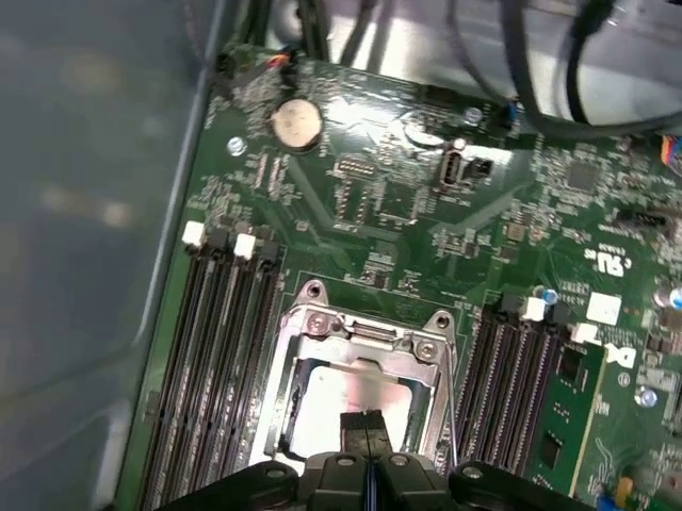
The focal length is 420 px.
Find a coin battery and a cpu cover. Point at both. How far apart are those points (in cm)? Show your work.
Coin battery: at (296, 122), depth ≈ 17.3 cm
Cpu cover: at (357, 339), depth ≈ 17.4 cm
Difference in the image plane ≈ 9.2 cm
Depth difference = 17.4 − 17.3 = 0.1 cm
Distance = √(difference in the image plane² + depth difference²) = √(9.2² + 0.1²) = 9.2 cm
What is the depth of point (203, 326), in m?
0.177
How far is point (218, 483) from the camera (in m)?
0.092
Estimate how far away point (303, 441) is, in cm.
17.2
